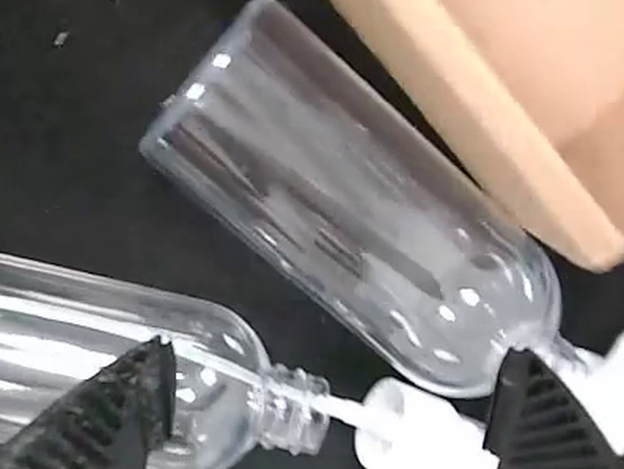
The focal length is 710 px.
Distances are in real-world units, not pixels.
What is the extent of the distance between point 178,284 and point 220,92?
0.200ft

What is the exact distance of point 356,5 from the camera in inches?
5.55

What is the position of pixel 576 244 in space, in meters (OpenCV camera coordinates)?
(0.045, 0.002, 0.128)

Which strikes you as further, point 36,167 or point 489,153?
point 36,167

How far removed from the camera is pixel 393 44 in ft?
0.447

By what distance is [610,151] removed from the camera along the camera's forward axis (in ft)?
0.556

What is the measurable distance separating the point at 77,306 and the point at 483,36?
114 millimetres

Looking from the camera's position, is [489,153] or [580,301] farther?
[580,301]

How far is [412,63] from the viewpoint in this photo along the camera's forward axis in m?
0.132

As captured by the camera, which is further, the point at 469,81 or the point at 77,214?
the point at 77,214

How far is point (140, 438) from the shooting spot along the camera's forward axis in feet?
0.366

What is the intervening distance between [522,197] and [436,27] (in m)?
0.039

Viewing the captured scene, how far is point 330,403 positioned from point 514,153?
0.091 meters

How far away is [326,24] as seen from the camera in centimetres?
17.3

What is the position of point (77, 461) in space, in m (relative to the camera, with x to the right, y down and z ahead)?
(-0.033, 0.032, 0.096)

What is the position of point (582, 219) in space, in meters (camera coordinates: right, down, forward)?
(0.045, -0.002, 0.126)

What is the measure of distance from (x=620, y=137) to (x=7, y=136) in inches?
5.67

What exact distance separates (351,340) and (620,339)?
0.230ft

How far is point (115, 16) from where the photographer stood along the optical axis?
167 mm

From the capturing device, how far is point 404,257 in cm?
15.8

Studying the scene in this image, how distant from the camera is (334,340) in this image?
19.1 cm
